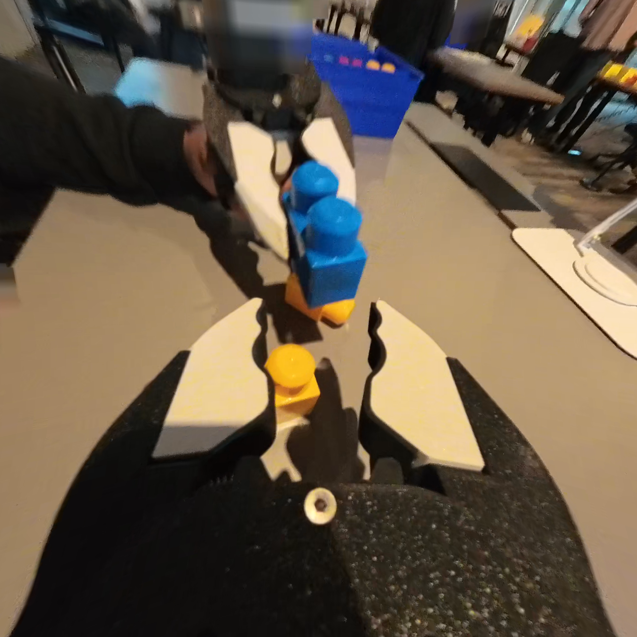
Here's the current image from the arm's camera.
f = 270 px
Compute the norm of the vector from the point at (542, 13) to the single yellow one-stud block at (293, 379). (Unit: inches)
318.9 in
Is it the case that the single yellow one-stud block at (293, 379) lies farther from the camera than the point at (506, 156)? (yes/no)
no
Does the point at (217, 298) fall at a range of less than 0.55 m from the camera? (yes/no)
yes
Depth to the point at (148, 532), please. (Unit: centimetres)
4.5 cm
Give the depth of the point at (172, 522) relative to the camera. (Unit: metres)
0.046 m
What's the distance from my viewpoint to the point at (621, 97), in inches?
148.9 in
